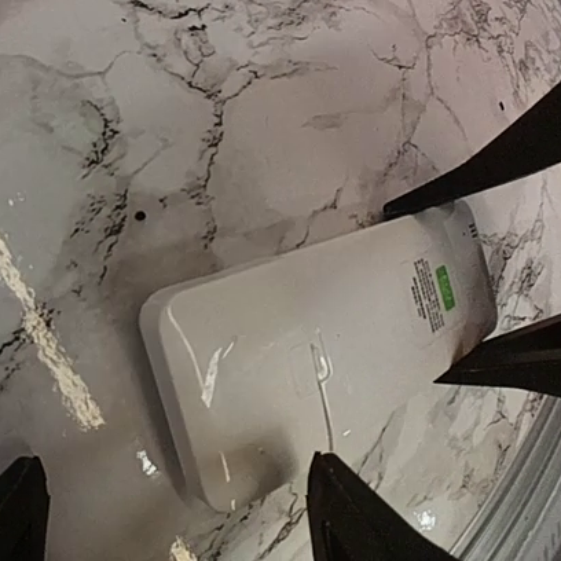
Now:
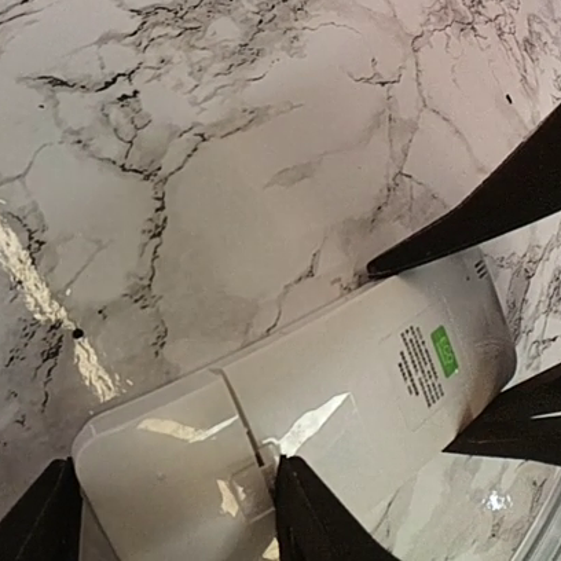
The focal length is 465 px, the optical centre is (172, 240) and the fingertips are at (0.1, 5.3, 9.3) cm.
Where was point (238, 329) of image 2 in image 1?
[274, 238]
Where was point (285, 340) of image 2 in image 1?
[323, 245]
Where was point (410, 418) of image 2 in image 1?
[419, 337]
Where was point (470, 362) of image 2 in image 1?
[464, 305]
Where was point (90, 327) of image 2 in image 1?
[151, 213]
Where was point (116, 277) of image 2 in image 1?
[177, 173]
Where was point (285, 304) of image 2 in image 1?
[312, 226]
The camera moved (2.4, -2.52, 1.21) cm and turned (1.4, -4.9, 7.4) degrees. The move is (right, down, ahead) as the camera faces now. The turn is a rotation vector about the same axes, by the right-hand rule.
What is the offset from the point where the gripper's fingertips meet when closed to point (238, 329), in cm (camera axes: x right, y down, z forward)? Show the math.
Same point in image 1: (274, 238)
Lens distortion: small
Without the rotation = (274, 238) rotated by (-1.4, 4.9, -7.4) degrees = (316, 233)
Disparity in y = 233 - 329 = -96 px
Pixels from centre = 233 - 240 = -7 px
Depth = (focal length · move down - pixels from centre · move ahead) / disparity = (465 · (-2.52) - (-7) · 1.21) / (-96) = (-1171.8 - (-8.47)) / (-96) = -1163.33 / (-96) = 12.1 cm
Right of the camera = (x - centre x) · depth / focal length = (238 - 172) · 12.1 / 465 = 1.7 cm
Down from the camera = (y - centre y) · depth / focal length = (329 - 240) · 12.1 / 465 = 2.3 cm
From the fingertips = (right, down, depth) - fingertips = (1.7, 2.3, 12.1) - (0.1, 5.3, 9.3) = (1.6, -3.0, 2.8) cm
If I closed now, would that point be between the fingertips? no
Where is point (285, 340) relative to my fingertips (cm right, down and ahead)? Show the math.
Same point in image 1: (323, 245)
Lens distortion: small
Without the rotation = (323, 245) rotated by (-1.4, 4.9, -7.4) degrees = (368, 234)
Disparity in y = 234 - 340 = -106 px
Pixels from centre = 234 - 240 = -6 px
Depth = (focal length · move down - pixels from centre · move ahead) / disparity = (465 · (-2.52) - (-6) · 1.21) / (-106) = (-1171.8 - (-7.26)) / (-106) = -1164.54 / (-106) = 11.0 cm
Right of the camera = (x - centre x) · depth / focal length = (285 - 172) · 11.0 / 465 = 2.7 cm
Down from the camera = (y - centre y) · depth / focal length = (340 - 240) · 11.0 / 465 = 2.4 cm
From the fingertips = (right, down, depth) - fingertips = (2.7, 2.4, 11.0) - (0.1, 5.3, 9.3) = (2.6, -2.9, 1.7) cm
If I closed now, would that point be between the fingertips? no
